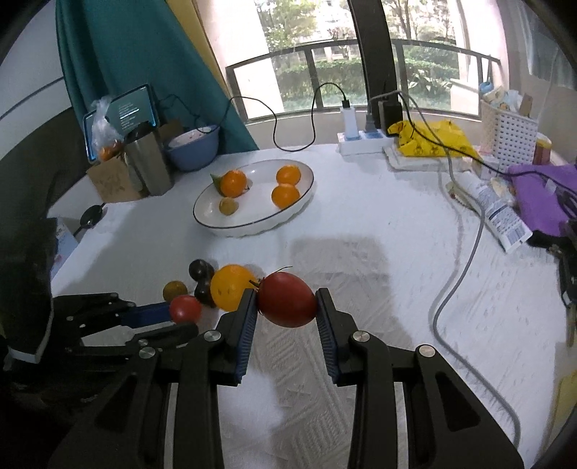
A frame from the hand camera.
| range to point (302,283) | 11.6cm |
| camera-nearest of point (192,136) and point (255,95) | point (192,136) |
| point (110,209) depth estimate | 49.4cm |
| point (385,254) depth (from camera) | 20.0cm |
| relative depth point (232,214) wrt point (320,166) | -6.5cm |
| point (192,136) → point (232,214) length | 37.7cm |
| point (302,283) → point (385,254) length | 12.2cm |
